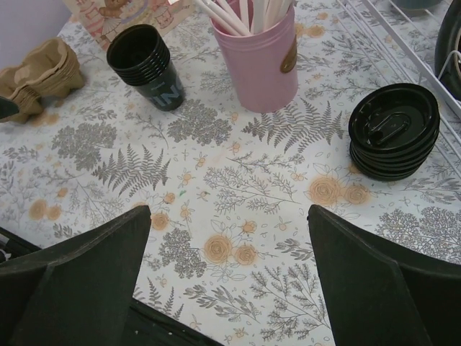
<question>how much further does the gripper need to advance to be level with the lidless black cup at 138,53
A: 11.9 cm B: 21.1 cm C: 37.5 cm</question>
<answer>C</answer>
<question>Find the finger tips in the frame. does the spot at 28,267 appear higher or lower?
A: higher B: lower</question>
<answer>B</answer>
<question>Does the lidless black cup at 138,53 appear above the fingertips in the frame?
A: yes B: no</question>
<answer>A</answer>
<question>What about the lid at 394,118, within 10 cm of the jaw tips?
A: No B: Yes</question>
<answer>A</answer>
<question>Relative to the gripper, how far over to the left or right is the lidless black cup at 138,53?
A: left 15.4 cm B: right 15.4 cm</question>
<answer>A</answer>
